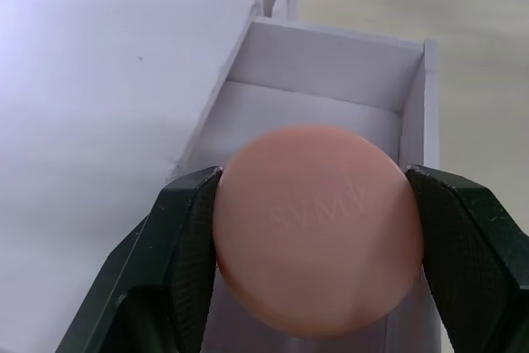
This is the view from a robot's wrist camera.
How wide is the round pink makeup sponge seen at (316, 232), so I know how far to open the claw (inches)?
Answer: 2.0 in
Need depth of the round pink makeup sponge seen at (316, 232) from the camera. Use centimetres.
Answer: 8.6 cm
